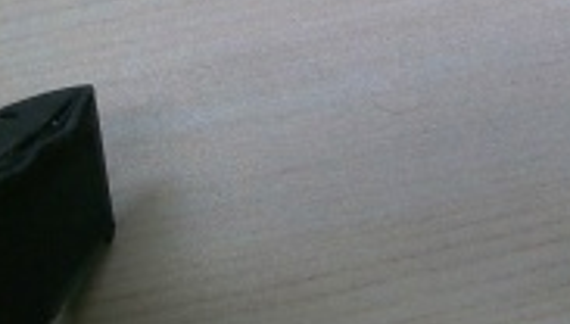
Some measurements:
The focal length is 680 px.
Query: What distance separates the spot at pixel (559, 207) from the camera?
Options: 0.097 m | 0.056 m
Result: 0.097 m
Query: Is the spot at pixel (244, 309) nearer the camera than the spot at pixel (17, 260) is?
Options: No | Yes
Result: No
Query: How far is the spot at pixel (20, 126) from where the picture was taken?
Options: 0.025 m | 0.079 m | 0.140 m | 0.044 m
Result: 0.079 m
Query: Along the viewing direction, how far away is the spot at pixel (250, 163)?
Options: 0.105 m | 0.055 m
Result: 0.105 m
Query: From the spot at pixel (244, 309), how far is the spot at pixel (559, 207)?
Options: 0.080 m | 0.134 m | 0.047 m
Result: 0.047 m
Query: Can you tell how far the spot at pixel (400, 42) is from the camera?
Options: 0.024 m | 0.012 m | 0.051 m | 0.108 m
Result: 0.108 m
Query: So how far away from us is the spot at pixel (38, 29) in this picture?
Options: 0.060 m | 0.030 m | 0.118 m
Result: 0.118 m
